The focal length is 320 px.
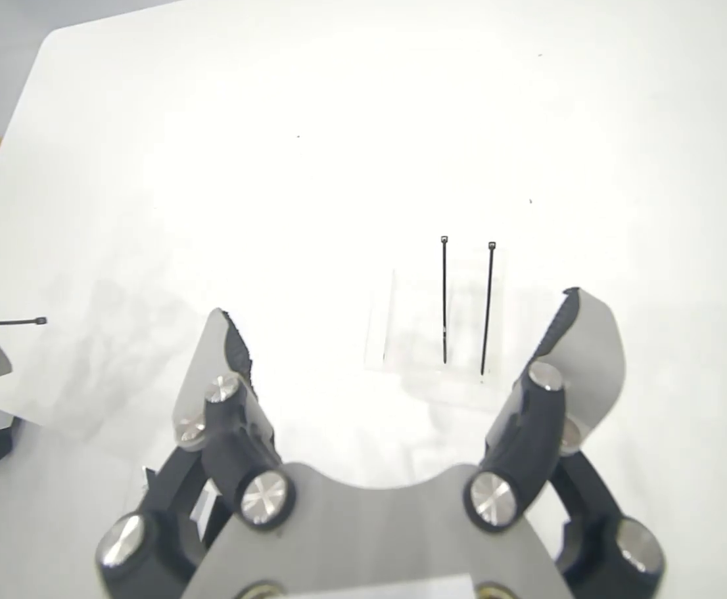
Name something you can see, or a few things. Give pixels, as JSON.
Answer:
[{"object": "clear holder", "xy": [385, 332]}]

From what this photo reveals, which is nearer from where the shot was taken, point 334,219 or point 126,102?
point 334,219

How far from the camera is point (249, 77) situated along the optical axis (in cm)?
36.3

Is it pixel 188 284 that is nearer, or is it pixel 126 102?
pixel 188 284

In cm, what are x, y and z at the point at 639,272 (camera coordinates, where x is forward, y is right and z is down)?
(19.2, 19.9, -1.9)

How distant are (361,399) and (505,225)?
18.8 centimetres

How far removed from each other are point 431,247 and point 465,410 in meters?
0.135

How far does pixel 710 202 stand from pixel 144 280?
533 mm

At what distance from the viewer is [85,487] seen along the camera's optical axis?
1.150 feet

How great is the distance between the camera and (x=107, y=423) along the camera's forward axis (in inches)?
13.82

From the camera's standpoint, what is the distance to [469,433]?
0.216 m

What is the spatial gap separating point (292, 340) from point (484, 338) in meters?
0.172

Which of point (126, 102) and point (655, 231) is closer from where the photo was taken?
point (655, 231)

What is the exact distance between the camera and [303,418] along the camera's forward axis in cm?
26.8

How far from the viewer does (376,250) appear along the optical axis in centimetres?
27.1

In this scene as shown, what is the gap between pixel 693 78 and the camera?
0.649 feet

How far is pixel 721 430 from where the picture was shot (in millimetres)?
162

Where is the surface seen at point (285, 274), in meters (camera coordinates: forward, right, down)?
(0.302, -0.072, -0.026)
